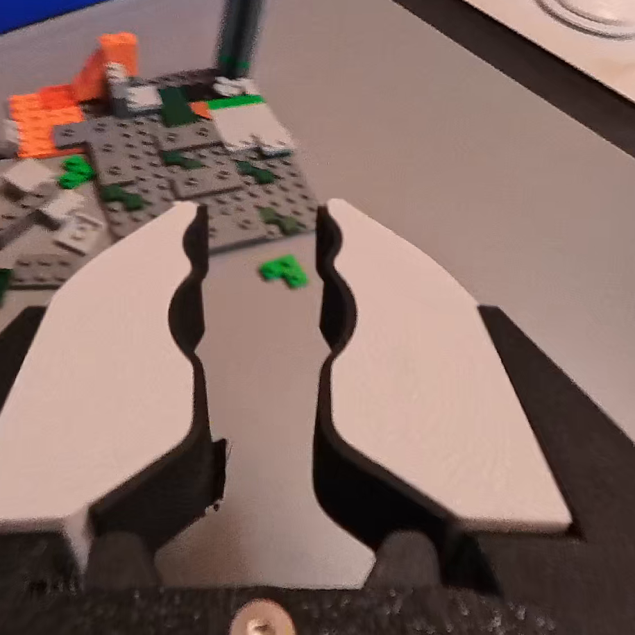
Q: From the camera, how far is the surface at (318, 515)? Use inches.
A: ~7.7 inches
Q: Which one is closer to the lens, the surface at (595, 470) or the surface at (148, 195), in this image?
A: the surface at (595, 470)
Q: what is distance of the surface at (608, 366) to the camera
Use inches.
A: ~9.9 inches
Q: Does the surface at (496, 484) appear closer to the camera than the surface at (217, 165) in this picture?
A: yes
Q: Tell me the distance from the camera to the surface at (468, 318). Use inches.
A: ~3.7 inches
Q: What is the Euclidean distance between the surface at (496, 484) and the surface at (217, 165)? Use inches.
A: ~8.8 inches
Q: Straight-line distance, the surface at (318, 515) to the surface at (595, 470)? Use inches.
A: ~5.3 inches
